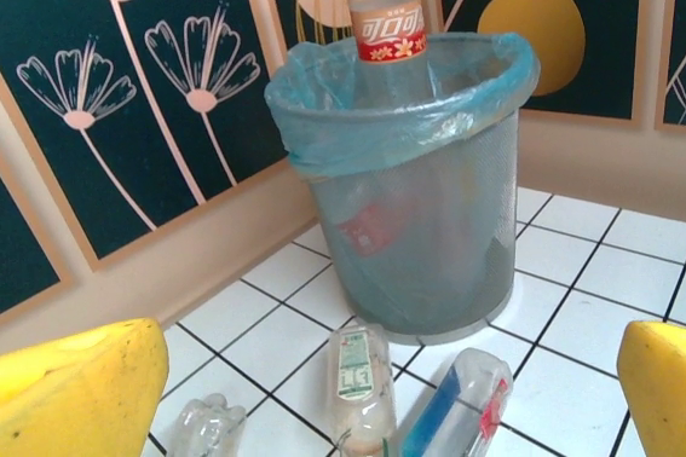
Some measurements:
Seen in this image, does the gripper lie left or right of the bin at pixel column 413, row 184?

Left.

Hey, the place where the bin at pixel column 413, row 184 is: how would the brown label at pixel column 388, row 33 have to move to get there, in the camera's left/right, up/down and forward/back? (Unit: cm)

Right: 2.1cm, down: 11.8cm, forward: 4.1cm.

